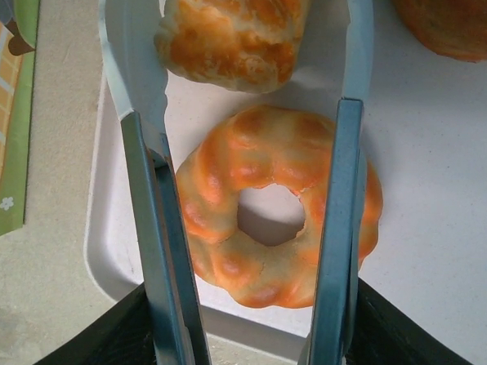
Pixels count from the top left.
In photo terms, if a rope tied to the dark-brown bun is pulled rightwards, does the dark-brown bun move away from the centre or toward the centre?
away from the centre

Looking at a see-through print of this image from behind, is the dark-brown bun to the left or right of the striped croissant?
left

Sliding the pale tray at (444, 194) straight sideways out of the frame, which way is the shorter trip, right or left?
right

To slide the pale tray at (444, 194) away from the centre of the photo, which side of it should I push, right or left?
left

